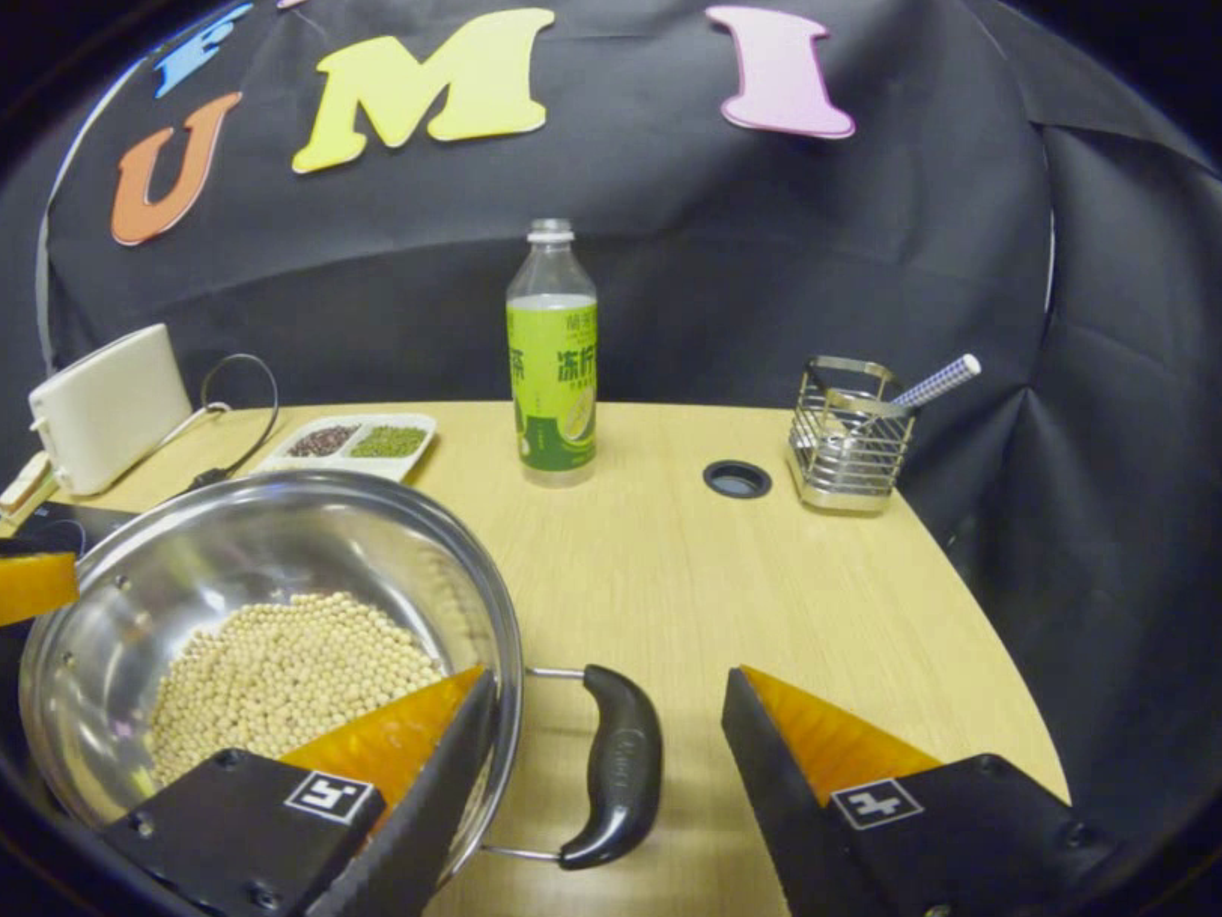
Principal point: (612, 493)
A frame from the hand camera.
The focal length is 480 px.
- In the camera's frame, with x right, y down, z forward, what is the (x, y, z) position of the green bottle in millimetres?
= (-38, -147, 287)
